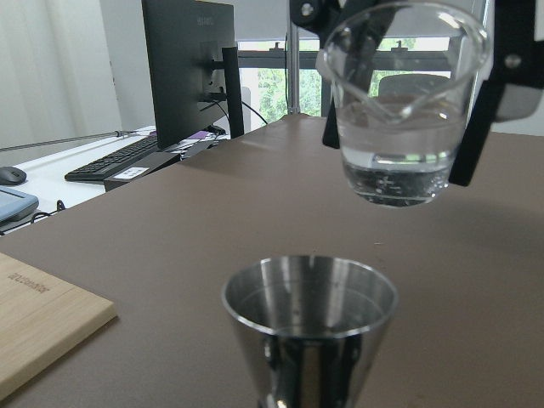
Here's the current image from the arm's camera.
Prompt: Give me the direct distance from the spot at pixel (295, 274) to the spot at pixel (10, 335). Report lengths in cm.
Response: 29.7

Prompt: How far is the spot at pixel (437, 356) located from the spot at pixel (204, 297)? Report lengths in cm.
Response: 24.7

Prompt: ok so the spot at pixel (204, 297) and the spot at pixel (437, 356), which one is further away from the camera in this shot
Response: spot at pixel (204, 297)

Prompt: When you look at this picture and think about how far things are from the camera, which would you say is nearer, the spot at pixel (10, 335) or the spot at pixel (352, 100)?
Response: spot at pixel (352, 100)

Prompt: From this vantage point, how far off is the spot at pixel (362, 231)? Report lengths in cm.
Response: 58.2

Prompt: depth from camera for the spot at pixel (295, 274)
Report lengths in cm.
Response: 27.3

